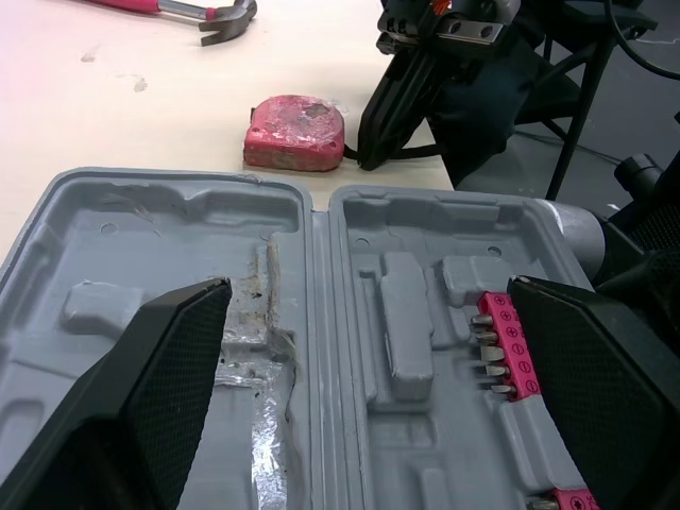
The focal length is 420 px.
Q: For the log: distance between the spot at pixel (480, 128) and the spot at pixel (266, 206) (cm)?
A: Approximately 72.3 centimetres.
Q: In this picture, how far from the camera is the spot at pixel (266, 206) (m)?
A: 0.211 metres or so.
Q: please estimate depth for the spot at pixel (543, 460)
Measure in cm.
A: Around 14.4 centimetres.
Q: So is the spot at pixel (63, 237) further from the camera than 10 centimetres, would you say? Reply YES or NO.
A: YES
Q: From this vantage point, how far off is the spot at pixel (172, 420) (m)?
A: 0.068 metres or so.
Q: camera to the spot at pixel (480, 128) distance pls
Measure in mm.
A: It's about 819 millimetres away.
